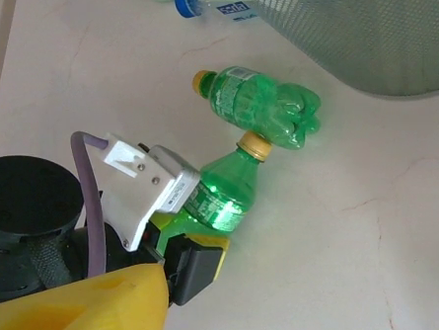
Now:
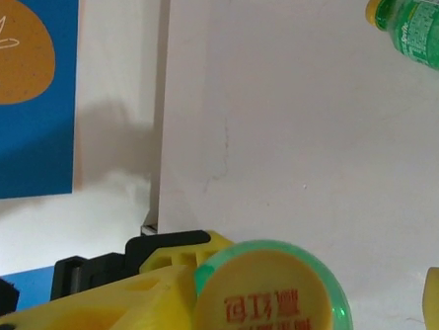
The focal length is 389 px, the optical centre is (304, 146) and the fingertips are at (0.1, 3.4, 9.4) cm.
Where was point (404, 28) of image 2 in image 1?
[218, 94]
